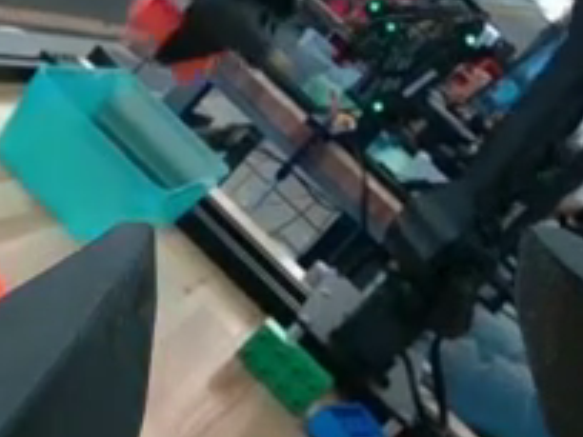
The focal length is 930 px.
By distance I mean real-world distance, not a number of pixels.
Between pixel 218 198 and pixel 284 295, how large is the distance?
0.12 m

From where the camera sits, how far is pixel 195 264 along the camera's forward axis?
75.5 centimetres

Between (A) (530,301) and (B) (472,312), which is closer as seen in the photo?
(A) (530,301)

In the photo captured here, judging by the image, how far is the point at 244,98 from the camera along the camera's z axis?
1856 millimetres

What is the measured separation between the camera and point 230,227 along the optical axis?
2.777 ft

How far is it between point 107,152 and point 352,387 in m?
0.29

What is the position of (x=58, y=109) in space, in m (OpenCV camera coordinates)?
(-0.158, -0.074, 0.621)

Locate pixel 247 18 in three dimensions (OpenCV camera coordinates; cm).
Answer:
(-2.8, -12.7, 57.6)

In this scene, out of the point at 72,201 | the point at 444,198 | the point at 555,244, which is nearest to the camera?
the point at 555,244

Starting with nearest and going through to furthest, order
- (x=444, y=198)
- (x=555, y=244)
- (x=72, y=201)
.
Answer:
(x=555, y=244)
(x=72, y=201)
(x=444, y=198)

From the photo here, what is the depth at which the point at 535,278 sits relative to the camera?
0.342ft

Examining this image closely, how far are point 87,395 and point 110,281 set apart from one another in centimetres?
1.3

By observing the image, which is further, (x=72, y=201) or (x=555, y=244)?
(x=72, y=201)

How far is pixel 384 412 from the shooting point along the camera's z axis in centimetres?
76.8

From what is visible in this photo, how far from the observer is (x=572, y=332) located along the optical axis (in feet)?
0.31

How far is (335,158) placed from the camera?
186.5cm

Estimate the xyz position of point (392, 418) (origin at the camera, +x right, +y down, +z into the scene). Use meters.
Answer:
(0.081, 0.158, 0.767)

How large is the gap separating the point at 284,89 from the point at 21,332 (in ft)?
6.43

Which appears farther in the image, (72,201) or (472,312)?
(472,312)

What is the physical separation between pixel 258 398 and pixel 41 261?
0.18m

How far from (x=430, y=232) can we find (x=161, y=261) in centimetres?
21.8

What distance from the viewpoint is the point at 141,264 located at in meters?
0.09

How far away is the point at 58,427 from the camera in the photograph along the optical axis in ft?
0.23
